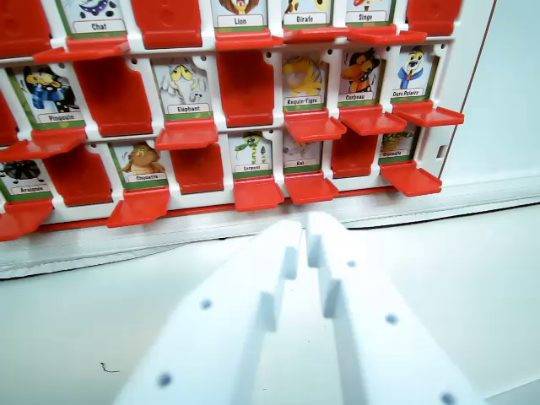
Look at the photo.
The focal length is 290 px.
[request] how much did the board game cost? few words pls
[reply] Can't tell from the photo.
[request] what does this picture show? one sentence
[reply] A white gripper points toward a red and white game board holding animal picture cards, on a white surface.
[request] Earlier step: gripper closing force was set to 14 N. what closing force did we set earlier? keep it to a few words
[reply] 14 N
[request] Quick one: depth of point column 321, row 117?
[reply] About 16.0 centimetres from the camera.
[request] What's the range from the camera to the game board @ column 344, row 114?
[reply] I'd estimate 16.3 centimetres.
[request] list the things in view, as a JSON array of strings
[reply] ["game board with red flip-up frames", "animal picture cards", "white surface", "white gripper fingers"]
[request] camera to point column 267, row 29 distance pls
[reply] That's 14.0 centimetres.
